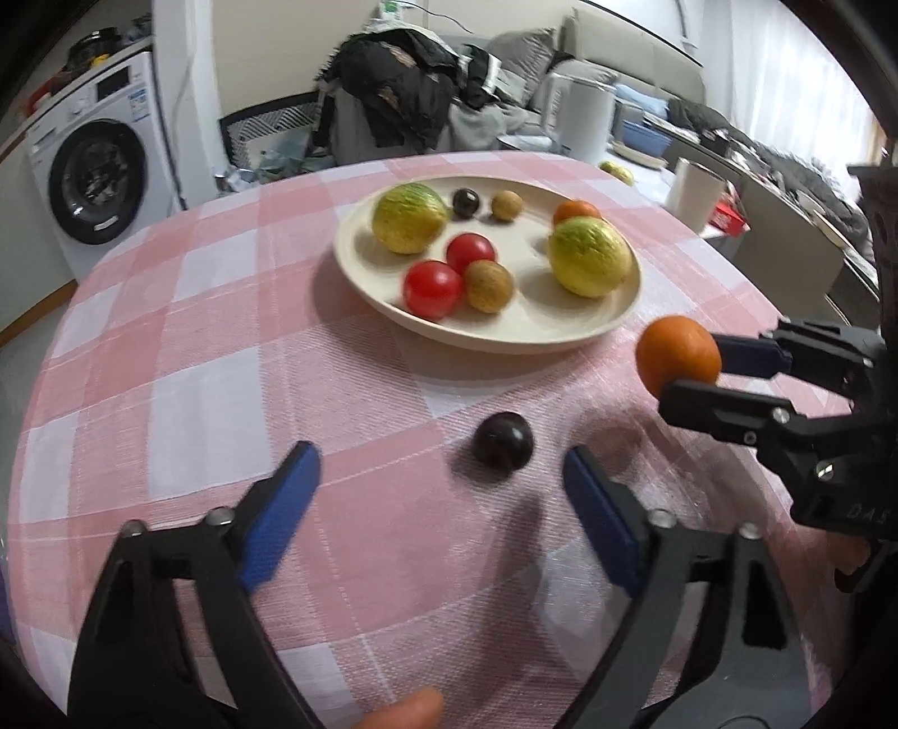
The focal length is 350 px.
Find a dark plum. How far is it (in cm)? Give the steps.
Pixel: (503, 444)
Edges: (490, 470), (518, 413)
Size in pixels = sqrt((518 - 490)**2 + (470 - 413)**2) = 64 px
Physical size ~ 2.6 cm
Depth = focal length * physical size / size in pixels = 350 * 2.6 / 64 = 14.2 cm
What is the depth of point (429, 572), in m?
0.11
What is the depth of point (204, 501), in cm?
12.2
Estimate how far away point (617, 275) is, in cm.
18.3
